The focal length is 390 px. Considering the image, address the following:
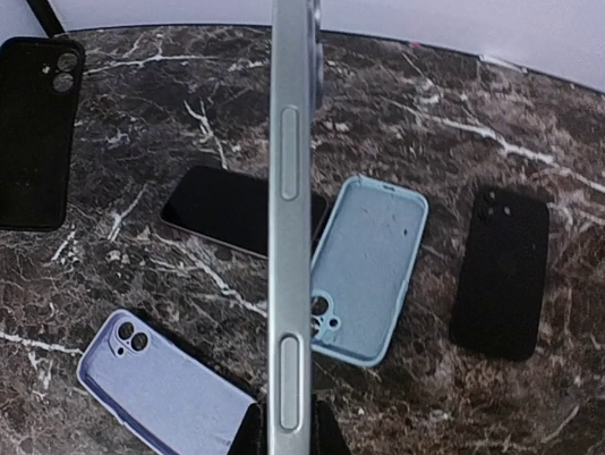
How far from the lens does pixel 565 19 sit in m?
0.351

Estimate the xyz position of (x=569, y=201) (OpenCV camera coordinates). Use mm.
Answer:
(255, -24, 310)

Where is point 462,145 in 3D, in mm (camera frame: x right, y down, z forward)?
(158, -79, 355)

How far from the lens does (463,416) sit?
237mm

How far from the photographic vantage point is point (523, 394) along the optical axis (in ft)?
0.777

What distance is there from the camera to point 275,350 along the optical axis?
0.065 m

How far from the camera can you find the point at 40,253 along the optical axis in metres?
0.346

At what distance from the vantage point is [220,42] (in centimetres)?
49.2

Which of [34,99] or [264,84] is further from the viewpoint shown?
[264,84]

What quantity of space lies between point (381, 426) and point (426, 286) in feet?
0.364

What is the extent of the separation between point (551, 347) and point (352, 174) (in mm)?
228

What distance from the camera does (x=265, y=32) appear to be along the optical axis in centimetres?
49.1

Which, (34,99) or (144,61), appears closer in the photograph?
(34,99)

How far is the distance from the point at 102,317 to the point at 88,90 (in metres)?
0.360

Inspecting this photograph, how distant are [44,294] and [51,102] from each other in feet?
0.622

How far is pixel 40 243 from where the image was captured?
35.3cm

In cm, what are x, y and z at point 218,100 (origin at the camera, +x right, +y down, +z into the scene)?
(-9.7, -14.7, 42.5)

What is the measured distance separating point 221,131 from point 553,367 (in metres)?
0.382

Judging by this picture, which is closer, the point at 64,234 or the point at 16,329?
the point at 16,329

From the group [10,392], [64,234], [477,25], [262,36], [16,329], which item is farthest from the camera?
[262,36]

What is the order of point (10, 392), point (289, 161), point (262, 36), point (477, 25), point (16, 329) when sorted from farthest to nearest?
1. point (262, 36)
2. point (477, 25)
3. point (16, 329)
4. point (10, 392)
5. point (289, 161)

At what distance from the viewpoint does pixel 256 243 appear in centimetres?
32.0

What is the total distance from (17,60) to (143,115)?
20.6 centimetres
